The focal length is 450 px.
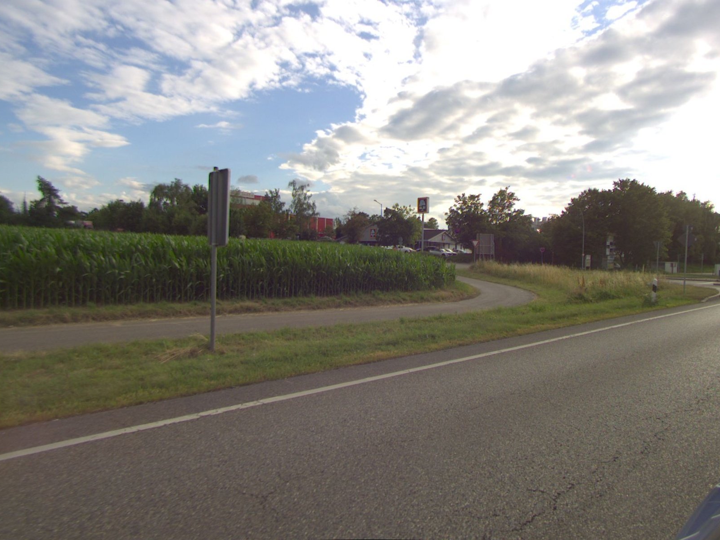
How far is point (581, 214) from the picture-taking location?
6264 centimetres

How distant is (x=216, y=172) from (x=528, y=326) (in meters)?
7.37

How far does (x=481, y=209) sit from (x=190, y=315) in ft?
216

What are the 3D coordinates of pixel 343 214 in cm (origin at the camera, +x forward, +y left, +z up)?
(7452, 272, 892)

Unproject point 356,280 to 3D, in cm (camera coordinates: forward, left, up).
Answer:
(1811, 13, -42)

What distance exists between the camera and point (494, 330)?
9.79m

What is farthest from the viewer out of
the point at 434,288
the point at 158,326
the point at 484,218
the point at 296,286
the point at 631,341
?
the point at 484,218

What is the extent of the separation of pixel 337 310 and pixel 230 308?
355 centimetres

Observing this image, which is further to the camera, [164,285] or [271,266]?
[271,266]

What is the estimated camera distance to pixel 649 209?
2403 inches

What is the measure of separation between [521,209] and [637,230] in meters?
19.7

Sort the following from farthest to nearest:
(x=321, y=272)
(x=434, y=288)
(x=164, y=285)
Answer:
(x=434, y=288) → (x=321, y=272) → (x=164, y=285)

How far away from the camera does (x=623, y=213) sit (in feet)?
197

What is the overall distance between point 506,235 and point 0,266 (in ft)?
233

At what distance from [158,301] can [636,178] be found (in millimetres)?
68945

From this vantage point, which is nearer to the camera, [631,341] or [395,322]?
[631,341]

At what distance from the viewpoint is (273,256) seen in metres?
16.2

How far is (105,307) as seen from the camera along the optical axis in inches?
464

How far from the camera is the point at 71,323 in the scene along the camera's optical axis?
1073 cm

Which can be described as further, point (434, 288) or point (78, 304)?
point (434, 288)

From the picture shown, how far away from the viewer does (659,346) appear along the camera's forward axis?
800cm

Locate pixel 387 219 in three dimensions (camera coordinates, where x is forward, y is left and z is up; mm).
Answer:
(71372, -4454, 7794)

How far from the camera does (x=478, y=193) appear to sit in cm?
7260
